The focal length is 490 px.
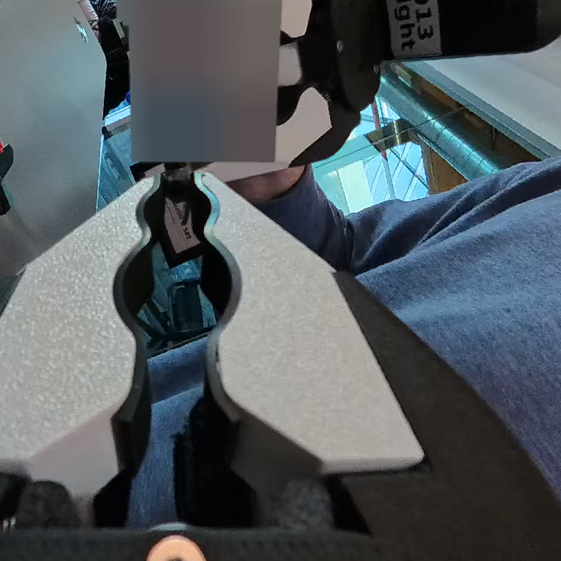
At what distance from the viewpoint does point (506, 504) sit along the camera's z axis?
0.068 m

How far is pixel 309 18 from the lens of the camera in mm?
226

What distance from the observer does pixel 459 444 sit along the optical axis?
74 millimetres

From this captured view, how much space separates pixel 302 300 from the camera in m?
0.091

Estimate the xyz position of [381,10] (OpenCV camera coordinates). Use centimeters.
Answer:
(5.1, -14.5, 26.3)

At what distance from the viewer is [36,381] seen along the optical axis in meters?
0.069

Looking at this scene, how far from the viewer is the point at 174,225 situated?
0.269 m

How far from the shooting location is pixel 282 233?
0.107 meters

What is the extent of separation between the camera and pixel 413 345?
0.285ft

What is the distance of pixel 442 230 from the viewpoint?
1.288ft
